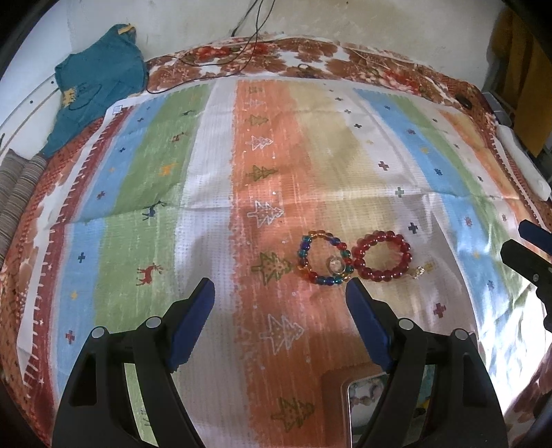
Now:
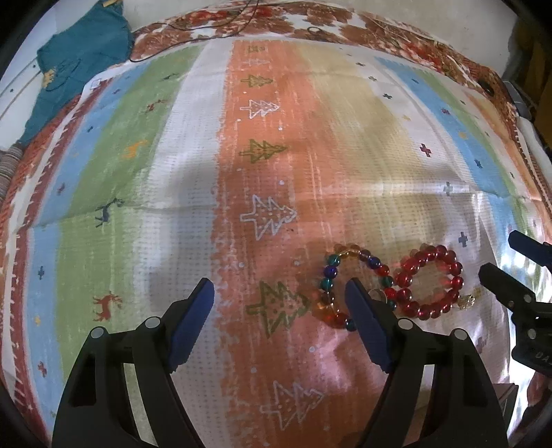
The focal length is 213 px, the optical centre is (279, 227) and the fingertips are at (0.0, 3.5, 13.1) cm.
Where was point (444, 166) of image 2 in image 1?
[398, 176]
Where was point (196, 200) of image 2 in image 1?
[218, 203]
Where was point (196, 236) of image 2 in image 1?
[218, 225]
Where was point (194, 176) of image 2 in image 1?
[216, 189]
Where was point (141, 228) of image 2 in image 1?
[181, 220]
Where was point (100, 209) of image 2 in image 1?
[147, 207]
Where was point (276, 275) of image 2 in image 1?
[270, 248]
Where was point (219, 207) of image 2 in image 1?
[234, 208]
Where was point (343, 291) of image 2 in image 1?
[314, 258]
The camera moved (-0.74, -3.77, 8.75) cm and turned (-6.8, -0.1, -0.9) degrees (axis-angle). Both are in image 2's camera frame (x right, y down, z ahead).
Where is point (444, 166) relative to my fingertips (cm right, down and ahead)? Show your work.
Same point in image 1: (398, 176)
Lens distortion: too large to triangulate
Depth by eye ≈ 18.9 cm
Right of the camera ≈ 19.6 cm
Down from the camera ≈ -7.2 cm
Offset = (right, down, depth) - fingertips = (19.6, -7.2, 18.9) - (0.0, 3.5, 13.1) = (19.6, -10.7, 5.8) cm
Between the fingers? no
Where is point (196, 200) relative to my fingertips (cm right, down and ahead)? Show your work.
Same point in image 1: (218, 203)
Lens distortion: small
Without the rotation = (218, 203) rotated by (6.8, 0.1, 0.9) degrees = (218, 176)
Parallax in y = 176 - 200 = -24 px
Pixels from centre = 176 - 227 = -51 px
Depth = (focal length · move down - pixels from centre · move ahead) / parallax = (213 · (-3.77) - (-51) · 8.75) / (-24) = (-803.01 - (-446.25)) / (-24) = -356.76 / (-24) = 14.9 cm
Right of the camera ≈ -6.2 cm
Down from the camera ≈ -2.0 cm
Offset = (right, down, depth) - fingertips = (-6.2, -2.0, 14.9) - (0.0, 3.5, 13.1) = (-6.2, -5.5, 1.8) cm
Between the fingers? no
